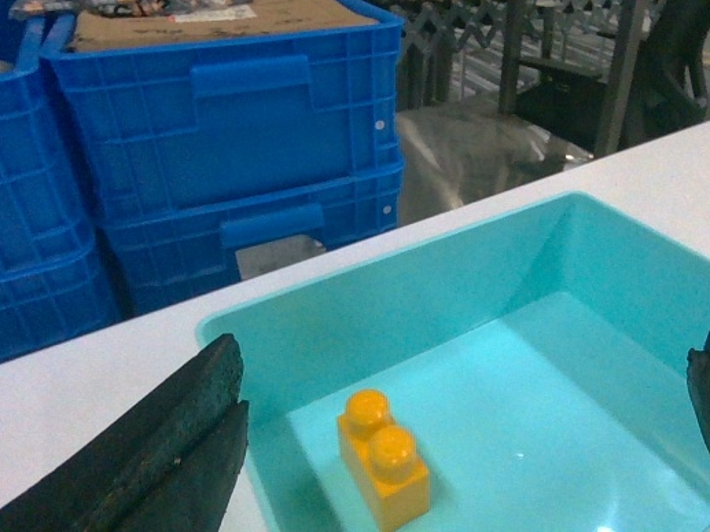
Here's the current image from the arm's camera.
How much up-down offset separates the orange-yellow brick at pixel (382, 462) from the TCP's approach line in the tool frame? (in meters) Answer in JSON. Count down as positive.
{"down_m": 0.193}
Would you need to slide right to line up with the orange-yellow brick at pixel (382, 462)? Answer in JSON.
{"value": false}
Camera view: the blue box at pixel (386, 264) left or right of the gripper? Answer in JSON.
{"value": "left"}
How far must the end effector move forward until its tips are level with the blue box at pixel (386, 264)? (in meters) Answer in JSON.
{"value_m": 0.239}
